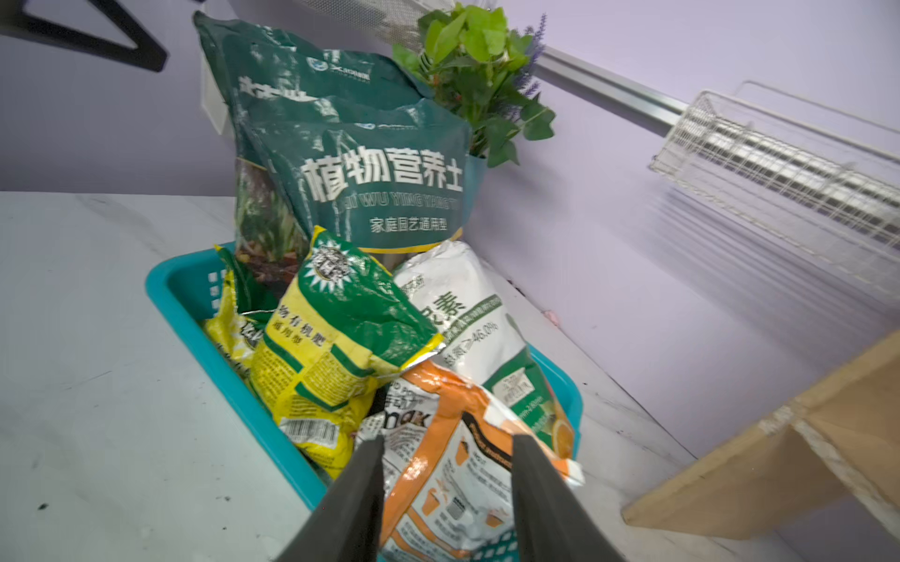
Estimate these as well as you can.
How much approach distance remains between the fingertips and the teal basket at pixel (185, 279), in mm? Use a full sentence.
Only counting the approach direction, the teal basket at pixel (185, 279) is forward of the fingertip plane by 174 mm.
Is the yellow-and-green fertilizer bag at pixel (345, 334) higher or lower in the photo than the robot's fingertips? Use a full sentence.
In the photo, the yellow-and-green fertilizer bag at pixel (345, 334) appears higher than the robot's fingertips.
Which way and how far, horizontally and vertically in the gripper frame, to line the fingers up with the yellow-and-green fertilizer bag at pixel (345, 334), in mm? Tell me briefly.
Move the gripper 62 mm left and 27 mm down.
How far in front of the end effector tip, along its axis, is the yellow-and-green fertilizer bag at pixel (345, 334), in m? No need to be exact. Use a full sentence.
Along the gripper's pointing direction, the yellow-and-green fertilizer bag at pixel (345, 334) lies ahead of the fingertips by 0.09 m.
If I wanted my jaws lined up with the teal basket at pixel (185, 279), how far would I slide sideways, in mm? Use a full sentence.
Lining my fingers up with the teal basket at pixel (185, 279) takes a sideways move of 223 mm left.
